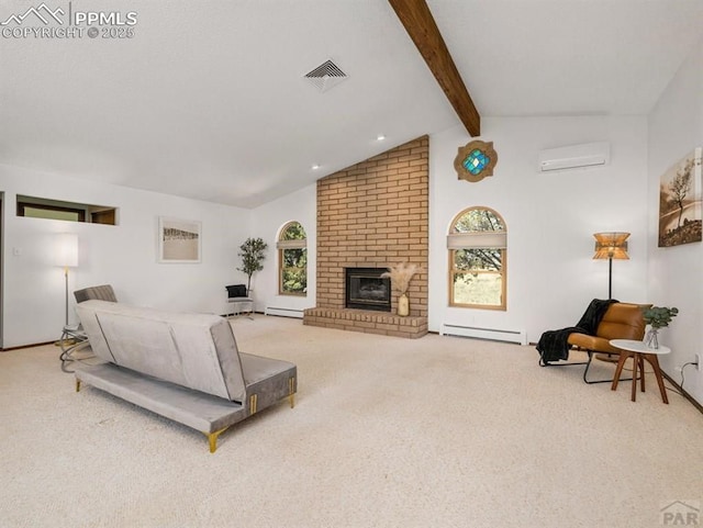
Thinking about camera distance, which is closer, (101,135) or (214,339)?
(214,339)

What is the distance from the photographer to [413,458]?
6.88 ft

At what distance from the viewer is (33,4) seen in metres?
2.48

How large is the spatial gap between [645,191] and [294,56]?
4625mm

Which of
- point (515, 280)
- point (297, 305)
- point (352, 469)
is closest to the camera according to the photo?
point (352, 469)

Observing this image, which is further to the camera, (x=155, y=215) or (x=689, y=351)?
(x=155, y=215)

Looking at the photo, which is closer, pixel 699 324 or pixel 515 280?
pixel 699 324

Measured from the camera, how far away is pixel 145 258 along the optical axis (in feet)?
19.5

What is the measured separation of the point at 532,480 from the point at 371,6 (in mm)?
3658

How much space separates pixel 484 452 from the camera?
85.0 inches

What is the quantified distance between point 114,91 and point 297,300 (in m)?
4.84

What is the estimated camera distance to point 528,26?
3000 mm

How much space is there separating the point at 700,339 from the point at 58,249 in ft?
23.3

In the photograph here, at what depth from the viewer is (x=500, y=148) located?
526 cm

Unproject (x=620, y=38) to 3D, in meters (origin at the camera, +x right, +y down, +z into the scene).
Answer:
(2.37, -1.99, 3.00)

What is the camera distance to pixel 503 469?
6.53 ft

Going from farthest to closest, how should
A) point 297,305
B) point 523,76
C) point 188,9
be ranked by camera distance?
point 297,305 > point 523,76 > point 188,9

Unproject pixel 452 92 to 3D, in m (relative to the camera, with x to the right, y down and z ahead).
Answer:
(1.18, -2.02, 4.00)

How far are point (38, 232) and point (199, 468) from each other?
15.4 ft

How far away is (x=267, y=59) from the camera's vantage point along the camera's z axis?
3322 mm

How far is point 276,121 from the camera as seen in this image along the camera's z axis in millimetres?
4441

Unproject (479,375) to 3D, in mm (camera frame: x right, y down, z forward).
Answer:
(1371, 1201, 3646)

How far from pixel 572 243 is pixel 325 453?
446 cm
